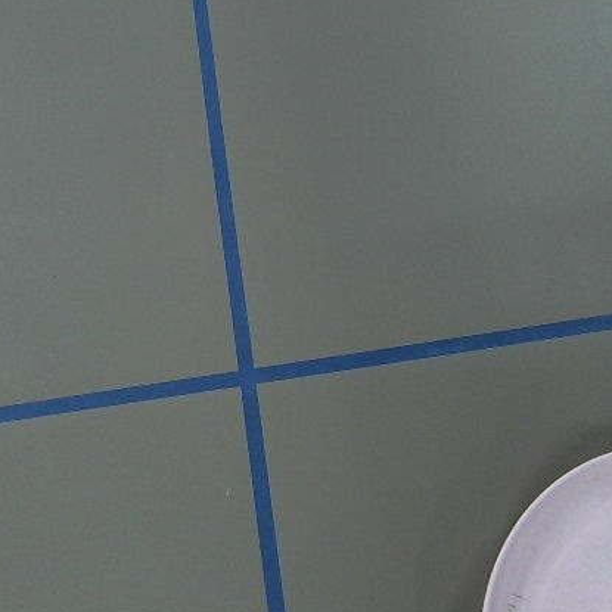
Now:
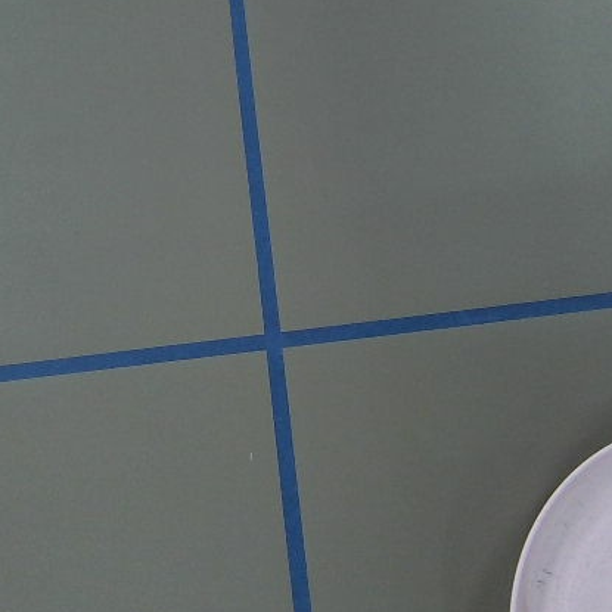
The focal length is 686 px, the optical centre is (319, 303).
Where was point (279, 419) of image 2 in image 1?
[254, 453]
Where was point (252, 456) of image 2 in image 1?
[229, 490]
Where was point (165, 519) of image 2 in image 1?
[145, 555]
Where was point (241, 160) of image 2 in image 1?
[212, 201]
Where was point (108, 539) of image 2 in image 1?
[89, 576]
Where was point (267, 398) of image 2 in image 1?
[242, 434]
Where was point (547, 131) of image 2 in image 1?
[507, 166]
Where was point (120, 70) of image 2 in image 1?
[94, 117]
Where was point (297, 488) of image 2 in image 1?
[273, 521]
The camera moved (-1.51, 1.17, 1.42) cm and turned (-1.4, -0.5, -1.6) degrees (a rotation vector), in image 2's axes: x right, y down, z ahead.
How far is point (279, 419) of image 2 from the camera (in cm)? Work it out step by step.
Same point in image 1: (254, 453)
Lens distortion: small
Corrected for the turn = (254, 453) rotated by (1.4, 0.5, 1.6) degrees = (256, 434)
Shift in x = 256 − 279 = -23 px
Pixels from centre = 256 − 319 = -63 px
Depth = (focal length × move right − pixels from centre × move ahead) / shift = (686 × (-1.51) − (-63) × 1.42) / (-23) = (-1035.86 − (-89.46)) / (-23) = -946.4 / (-23) = 41.1 cm
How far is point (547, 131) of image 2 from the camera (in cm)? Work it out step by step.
Same point in image 1: (507, 166)
Lens distortion: small
Corrected for the turn = (507, 166) rotated by (1.4, 0.5, 1.6) degrees = (518, 154)
Shift in x = 518 − 547 = -29 px
Pixels from centre = 518 − 319 = 199 px
Depth = (focal length × move right − pixels from centre × move ahead) / shift = (686 × (-1.51) − 199 × 1.42) / (-29) = (-1035.86 − 282.58) / (-29) = -1318.44 / (-29) = 45.5 cm
